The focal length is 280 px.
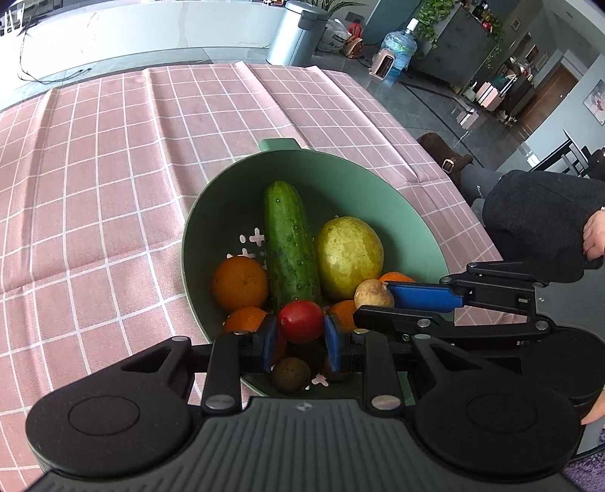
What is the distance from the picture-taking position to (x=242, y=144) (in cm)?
31.0

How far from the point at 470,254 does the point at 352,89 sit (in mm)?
395

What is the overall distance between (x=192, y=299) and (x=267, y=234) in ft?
0.28

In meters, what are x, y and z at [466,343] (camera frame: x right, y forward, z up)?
(0.072, 0.106, -0.040)

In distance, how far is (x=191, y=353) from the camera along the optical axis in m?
0.09

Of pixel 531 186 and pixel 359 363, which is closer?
pixel 359 363

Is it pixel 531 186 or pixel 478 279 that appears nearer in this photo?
pixel 478 279

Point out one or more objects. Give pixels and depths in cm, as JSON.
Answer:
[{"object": "green colander bowl", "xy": [401, 212], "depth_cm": 23.3}, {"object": "cucumber", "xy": [289, 242], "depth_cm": 19.4}, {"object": "yellow-green round fruit", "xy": [348, 256], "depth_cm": 20.7}, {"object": "red tomato", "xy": [301, 321], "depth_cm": 13.9}]

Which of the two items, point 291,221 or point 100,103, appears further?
point 100,103

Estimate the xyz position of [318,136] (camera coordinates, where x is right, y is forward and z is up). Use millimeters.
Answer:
(21, 369, 161)

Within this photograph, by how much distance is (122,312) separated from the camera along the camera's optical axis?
17.8 centimetres

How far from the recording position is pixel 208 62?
1130 millimetres

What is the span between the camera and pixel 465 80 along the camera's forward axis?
8.276 ft

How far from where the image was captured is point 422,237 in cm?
22.5

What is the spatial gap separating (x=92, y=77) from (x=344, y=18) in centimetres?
182.1

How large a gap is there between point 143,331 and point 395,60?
242.4 cm

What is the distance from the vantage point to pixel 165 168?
0.25 metres

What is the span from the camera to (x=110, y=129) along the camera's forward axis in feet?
0.83
